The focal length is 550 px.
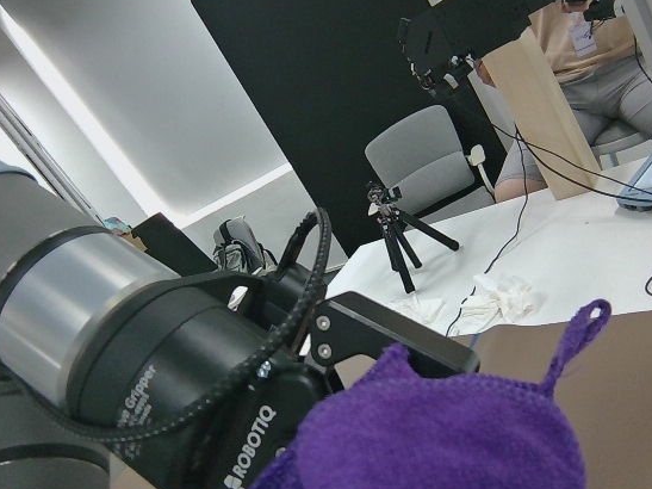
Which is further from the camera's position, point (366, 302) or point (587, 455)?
point (587, 455)

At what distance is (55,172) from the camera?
1234 mm

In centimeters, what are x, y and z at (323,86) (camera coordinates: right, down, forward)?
(-1.2, -80.4, 282.1)

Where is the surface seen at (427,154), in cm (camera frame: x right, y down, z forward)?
(47.9, -42.6, 260.9)

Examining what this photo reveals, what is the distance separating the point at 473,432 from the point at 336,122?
9.299 feet

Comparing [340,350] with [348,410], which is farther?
[340,350]

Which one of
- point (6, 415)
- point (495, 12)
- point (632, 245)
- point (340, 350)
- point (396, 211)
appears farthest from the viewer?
point (396, 211)

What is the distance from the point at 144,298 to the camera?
0.221 metres

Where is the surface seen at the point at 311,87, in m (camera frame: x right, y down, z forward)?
(-0.073, -0.809, 2.860)

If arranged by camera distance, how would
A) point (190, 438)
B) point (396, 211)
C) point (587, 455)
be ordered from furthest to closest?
point (396, 211) > point (587, 455) > point (190, 438)

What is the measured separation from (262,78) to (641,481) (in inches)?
109.10

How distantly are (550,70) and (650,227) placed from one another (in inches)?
17.02

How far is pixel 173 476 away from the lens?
0.197 m

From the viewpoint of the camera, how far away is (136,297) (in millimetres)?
221

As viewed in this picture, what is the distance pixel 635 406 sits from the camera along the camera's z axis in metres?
0.602

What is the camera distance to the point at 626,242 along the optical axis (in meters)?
1.044

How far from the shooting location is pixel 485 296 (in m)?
1.141

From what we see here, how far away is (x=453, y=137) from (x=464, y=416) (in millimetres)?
2509

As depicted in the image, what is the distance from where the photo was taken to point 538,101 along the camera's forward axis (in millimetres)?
1246

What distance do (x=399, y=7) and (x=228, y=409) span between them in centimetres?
251.7

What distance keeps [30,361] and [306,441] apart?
0.131 meters

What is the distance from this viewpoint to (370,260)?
1738 millimetres

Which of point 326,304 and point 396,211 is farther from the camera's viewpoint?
point 396,211
